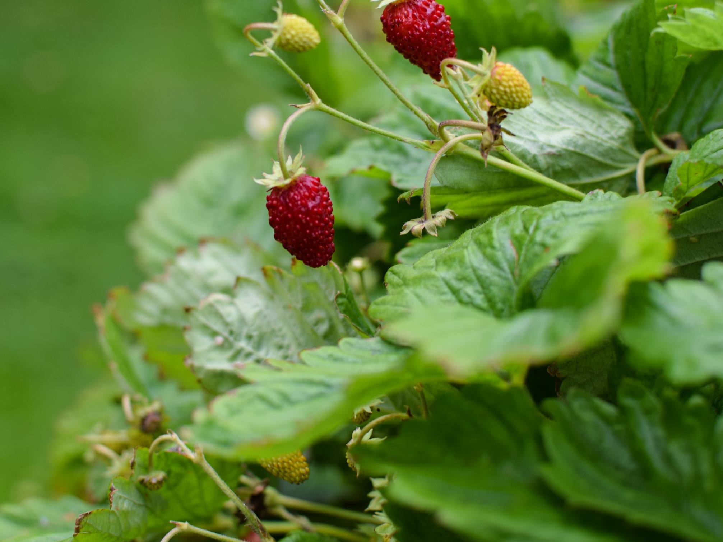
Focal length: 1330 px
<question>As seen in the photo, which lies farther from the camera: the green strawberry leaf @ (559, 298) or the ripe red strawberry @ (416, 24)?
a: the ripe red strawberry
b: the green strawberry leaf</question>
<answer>a</answer>
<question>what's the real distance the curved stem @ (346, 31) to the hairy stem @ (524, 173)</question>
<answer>3.6cm.</answer>
